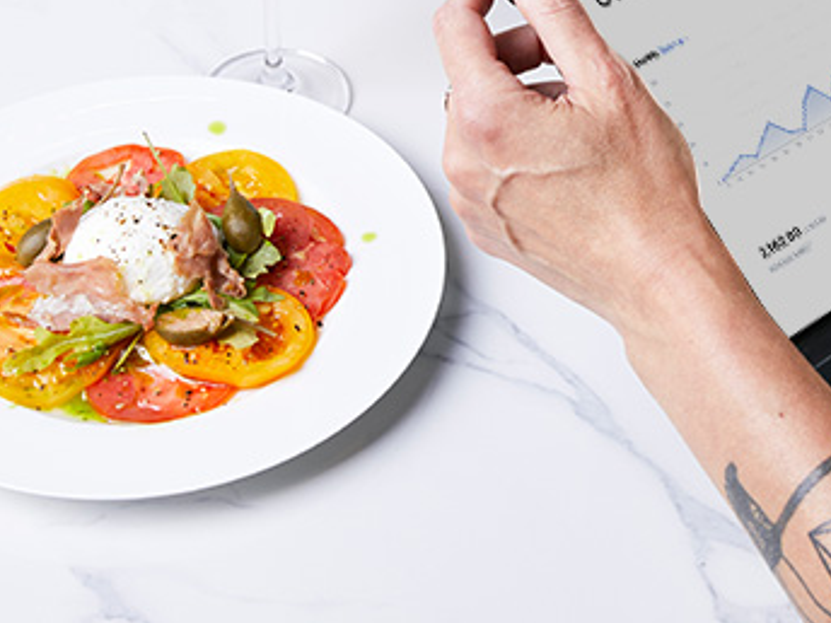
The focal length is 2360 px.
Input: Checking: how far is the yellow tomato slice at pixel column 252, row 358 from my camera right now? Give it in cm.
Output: 105.2
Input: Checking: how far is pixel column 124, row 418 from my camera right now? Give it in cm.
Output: 102.2
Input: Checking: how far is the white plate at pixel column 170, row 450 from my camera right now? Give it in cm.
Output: 100.7
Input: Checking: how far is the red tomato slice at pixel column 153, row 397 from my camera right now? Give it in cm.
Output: 103.6
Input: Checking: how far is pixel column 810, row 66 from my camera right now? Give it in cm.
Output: 106.7
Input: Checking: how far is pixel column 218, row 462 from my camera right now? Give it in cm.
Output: 100.2
